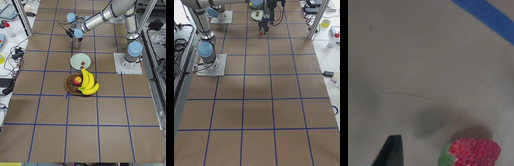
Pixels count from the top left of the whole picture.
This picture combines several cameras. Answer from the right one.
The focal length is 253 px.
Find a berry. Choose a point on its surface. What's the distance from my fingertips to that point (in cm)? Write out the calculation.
Where the fingertips would meet: pixel (476, 141), depth ≈ 15.9 cm
Berry: pixel (469, 165), depth ≈ 14.3 cm
Forward = object depth − fingertip depth = 14.3 − 15.9 = -1.6 cm
Right of the fingertips ≈ -0.5 cm
Down from the fingertips ≈ 0.9 cm
Distance = √(forward² + right² + down²) = √((-1.6)² + (-0.5)² + 0.9²) = 1.9 cm
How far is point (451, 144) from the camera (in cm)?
15.3
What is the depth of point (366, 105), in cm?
14.8
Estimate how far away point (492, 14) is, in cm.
12.5
